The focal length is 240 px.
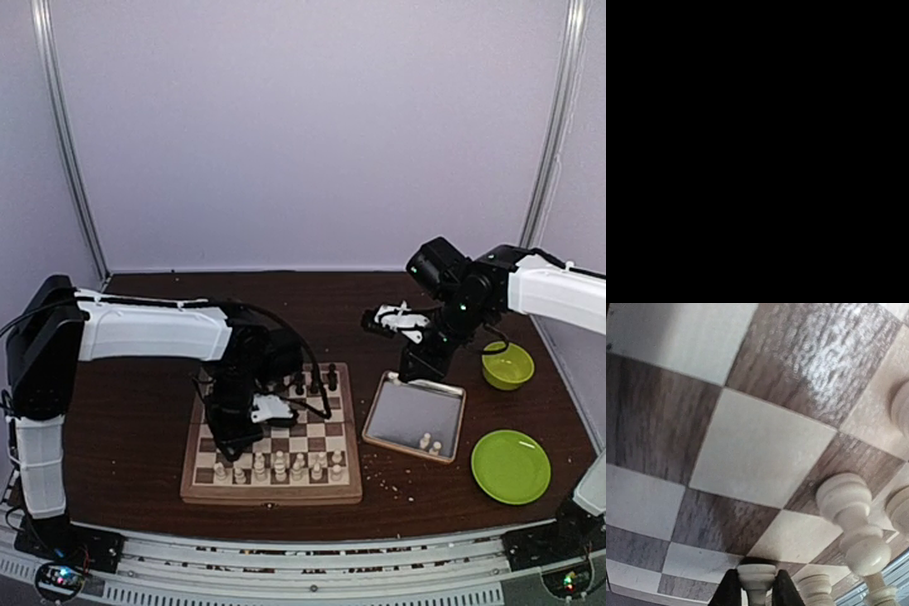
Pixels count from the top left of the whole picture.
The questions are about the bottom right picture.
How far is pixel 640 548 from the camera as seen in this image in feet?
0.272

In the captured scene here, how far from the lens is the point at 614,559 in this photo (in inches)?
3.51

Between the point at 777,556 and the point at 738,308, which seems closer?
the point at 738,308

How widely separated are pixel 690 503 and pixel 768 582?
4.4 centimetres

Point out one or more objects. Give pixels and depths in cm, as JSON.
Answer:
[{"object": "squares", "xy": [762, 449], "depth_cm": 5.9}]

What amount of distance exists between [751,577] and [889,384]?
78 mm

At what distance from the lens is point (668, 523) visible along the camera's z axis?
0.074 m

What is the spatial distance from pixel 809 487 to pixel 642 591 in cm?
11.5

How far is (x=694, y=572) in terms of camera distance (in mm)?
96

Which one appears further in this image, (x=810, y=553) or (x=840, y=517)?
(x=810, y=553)

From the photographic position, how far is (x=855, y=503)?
6.0 centimetres

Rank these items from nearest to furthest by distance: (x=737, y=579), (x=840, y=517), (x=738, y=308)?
(x=738, y=308) < (x=840, y=517) < (x=737, y=579)

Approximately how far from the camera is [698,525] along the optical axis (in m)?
0.076

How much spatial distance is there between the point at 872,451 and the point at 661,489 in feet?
0.199

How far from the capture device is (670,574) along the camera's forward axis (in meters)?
0.098

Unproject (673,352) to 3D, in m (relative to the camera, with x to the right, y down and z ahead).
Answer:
(-0.017, -0.020, 0.043)

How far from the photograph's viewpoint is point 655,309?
0.037 meters

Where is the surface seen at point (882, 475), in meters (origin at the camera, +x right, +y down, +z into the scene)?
(0.039, 0.007, 0.069)
